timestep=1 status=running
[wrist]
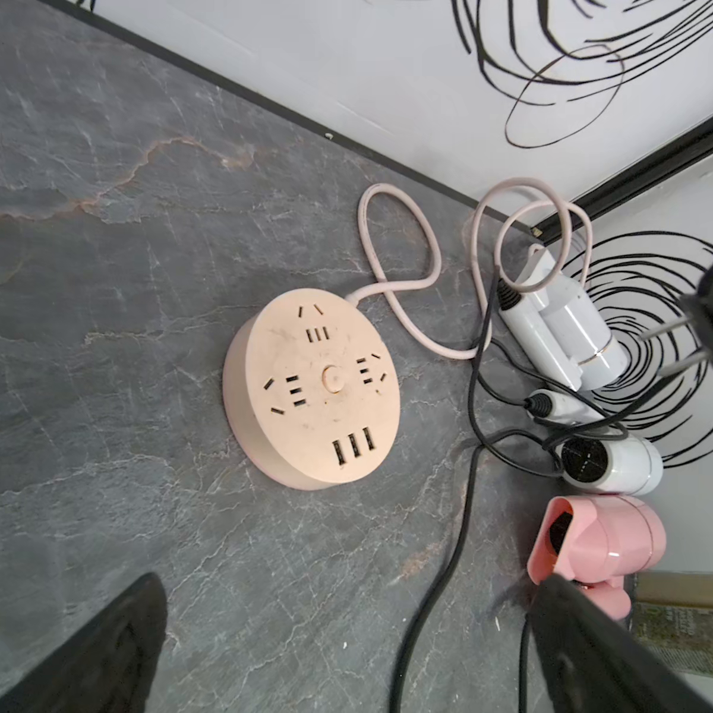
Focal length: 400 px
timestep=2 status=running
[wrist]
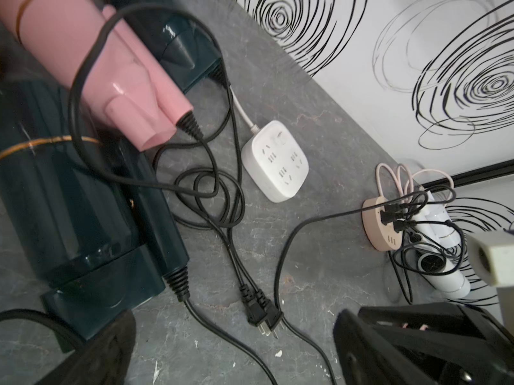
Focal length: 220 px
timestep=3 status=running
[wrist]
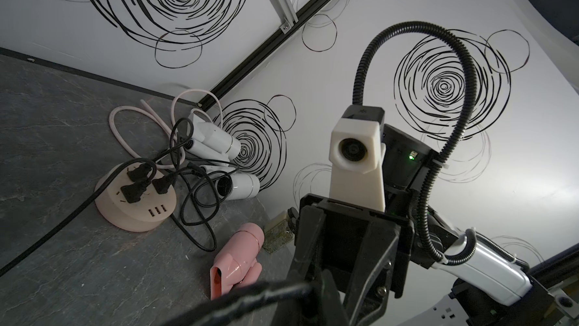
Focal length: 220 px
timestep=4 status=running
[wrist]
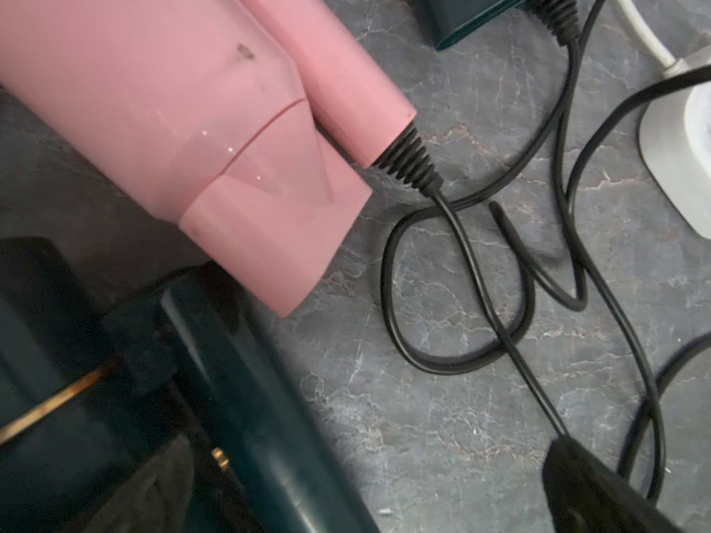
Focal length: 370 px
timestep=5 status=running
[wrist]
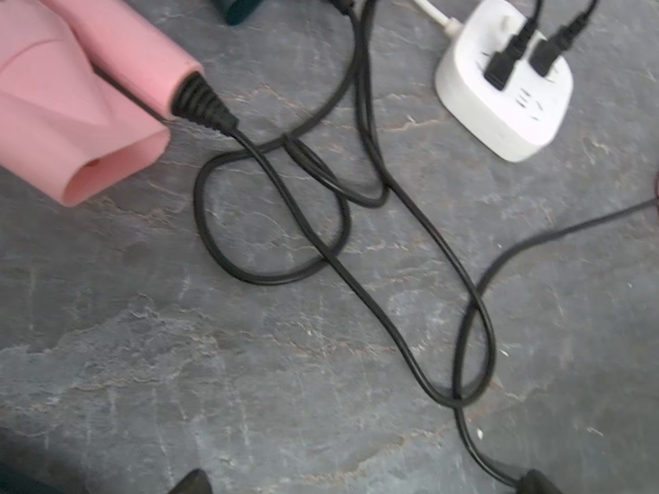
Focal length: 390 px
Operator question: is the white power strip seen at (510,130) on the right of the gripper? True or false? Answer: True.
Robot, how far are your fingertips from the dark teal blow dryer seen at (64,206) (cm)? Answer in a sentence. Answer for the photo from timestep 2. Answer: The dark teal blow dryer seen at (64,206) is located 12.0 cm from the end effector's fingertips.
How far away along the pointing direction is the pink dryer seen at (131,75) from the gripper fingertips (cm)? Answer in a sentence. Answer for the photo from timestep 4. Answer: The axial distance from the jaws to the pink dryer seen at (131,75) is 3.5 cm.
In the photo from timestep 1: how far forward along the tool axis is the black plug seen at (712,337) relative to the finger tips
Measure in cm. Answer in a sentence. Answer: Depth-wise, along the approach, the black plug seen at (712,337) lies in front of the fingers by 5.6 cm.
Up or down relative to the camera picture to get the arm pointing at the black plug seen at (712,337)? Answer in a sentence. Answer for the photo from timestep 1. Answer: Going by the hand-eye camera, the hand must shift toward the black plug seen at (712,337) up.
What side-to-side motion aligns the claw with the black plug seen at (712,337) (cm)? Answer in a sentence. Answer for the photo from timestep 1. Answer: The lateral move that lines the hand up with the black plug seen at (712,337) is 11.7 cm to the right.
